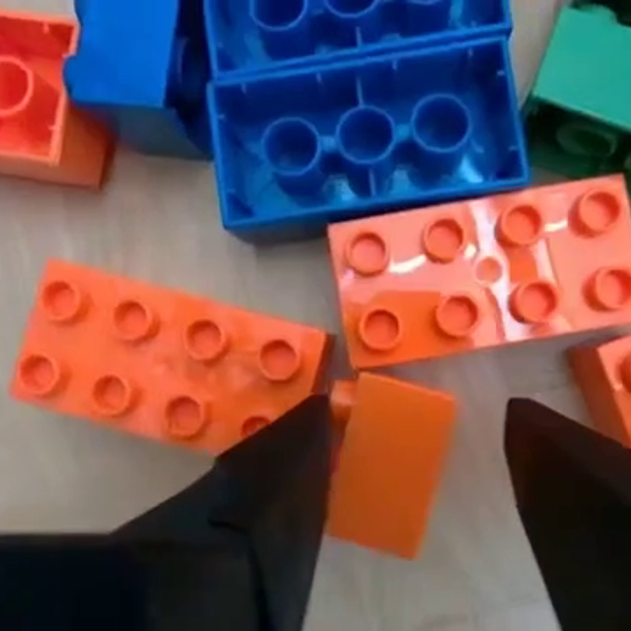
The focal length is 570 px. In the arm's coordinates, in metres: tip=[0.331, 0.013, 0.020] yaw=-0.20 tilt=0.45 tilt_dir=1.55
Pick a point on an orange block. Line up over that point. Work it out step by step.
Orange block: at (391, 460)
Where the gripper would land: (427, 414)
Gap right in the picture ≈ -0.006 m
Gap up in the picture ≈ -0.007 m
Picture right, in the arm's axes = (cos(yaw), sin(yaw)) = (cos(-0.20), sin(-0.20)) = (0.980, -0.199)
Picture up, in the arm's axes = (-sin(yaw), cos(yaw)) = (0.199, 0.980)
Move = gap right * picture right + gap up * picture up = -0.006 * (0.980, -0.199) + (-0.007) * (0.199, 0.980) = (-0.007, -0.006) m
Target = tip + move = (0.331, 0.013) + (-0.007, -0.006) = (0.324, 0.007) m
Length of the move = sqrt((-0.007)^2 + (-0.006)^2) = 0.009 m
Already lined up (within 0.02 m)? 0.009 < 0.02, so yes
